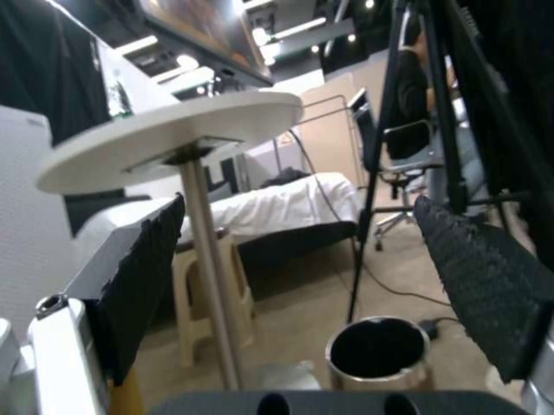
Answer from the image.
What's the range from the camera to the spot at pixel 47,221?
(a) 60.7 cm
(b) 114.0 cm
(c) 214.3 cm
b
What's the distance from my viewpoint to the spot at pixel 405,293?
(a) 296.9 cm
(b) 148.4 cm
b
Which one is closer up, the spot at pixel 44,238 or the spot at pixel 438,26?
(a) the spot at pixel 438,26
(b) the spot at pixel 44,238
a
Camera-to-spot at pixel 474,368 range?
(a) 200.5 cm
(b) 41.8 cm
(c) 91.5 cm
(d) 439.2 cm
c
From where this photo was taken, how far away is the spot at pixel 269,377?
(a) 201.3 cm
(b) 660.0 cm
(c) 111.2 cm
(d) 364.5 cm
c
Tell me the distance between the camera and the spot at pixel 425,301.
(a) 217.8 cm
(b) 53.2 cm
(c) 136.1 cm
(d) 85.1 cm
c
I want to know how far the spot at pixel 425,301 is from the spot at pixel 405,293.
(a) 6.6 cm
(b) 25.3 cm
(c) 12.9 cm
c
